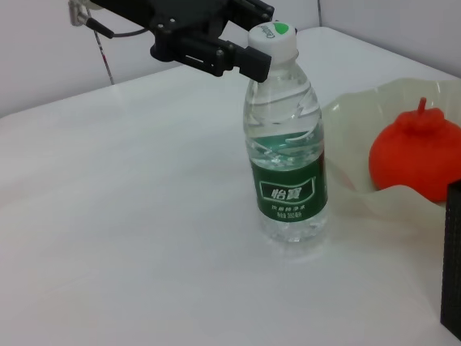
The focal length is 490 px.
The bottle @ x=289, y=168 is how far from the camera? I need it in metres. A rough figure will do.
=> approximately 0.38 m
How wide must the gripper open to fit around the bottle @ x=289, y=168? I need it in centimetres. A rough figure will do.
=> approximately 6 cm
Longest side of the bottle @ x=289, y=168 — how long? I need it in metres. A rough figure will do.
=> approximately 0.18 m
